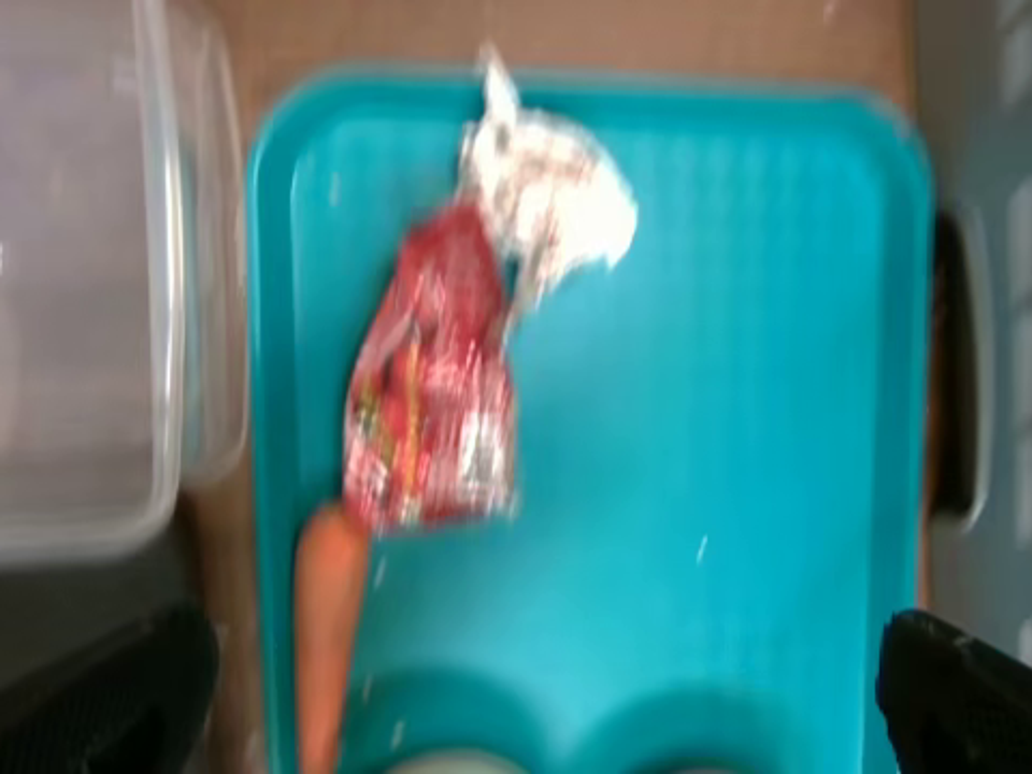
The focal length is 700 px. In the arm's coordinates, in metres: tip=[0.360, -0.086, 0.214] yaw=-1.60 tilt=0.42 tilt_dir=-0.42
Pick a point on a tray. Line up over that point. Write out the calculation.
Tray: pixel (626, 633)
Going straight down, the gripper lands at: (467, 434)
Error right in the image: about 0.077 m
Error up in the image: about -0.099 m
Image right, in the arm's axes = (cos(yaw), sin(yaw)) = (cos(-1.60), sin(-1.60)) = (-0.029, -1.000)
Image up, in the arm's axes = (-sin(yaw), cos(yaw)) = (1.000, -0.029)
Move = error right * image right + error up * image up = 0.077 * (-0.029, -1.000) + (-0.099) * (1.000, -0.029) = (-0.101, -0.074) m
Goal = tip + move = (0.360, -0.086) + (-0.101, -0.074) = (0.259, -0.160) m
Distance to move = sqrt((-0.101)^2 + (-0.074)^2) = 0.125 m
Lined up before the move (within 0.02 m)? 0.125 >= 0.02, so no
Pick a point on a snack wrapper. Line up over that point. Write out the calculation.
Snack wrapper: pixel (431, 394)
Going straight down, the gripper lands at: (467, 434)
Error right in the image: about -0.015 m
Error up in the image: about 0.017 m
Image right, in the arm's axes = (cos(yaw), sin(yaw)) = (cos(-1.60), sin(-1.60)) = (-0.029, -1.000)
Image up, in the arm's axes = (-sin(yaw), cos(yaw)) = (1.000, -0.029)
Move = error right * image right + error up * image up = -0.015 * (-0.029, -1.000) + 0.017 * (1.000, -0.029) = (0.017, 0.015) m
Goal = tip + move = (0.360, -0.086) + (0.017, 0.015) = (0.377, -0.071) m
Distance to move = sqrt(0.017^2 + 0.015^2) = 0.023 m
Lined up before the move (within 0.02 m)? 0.023 >= 0.02, so no
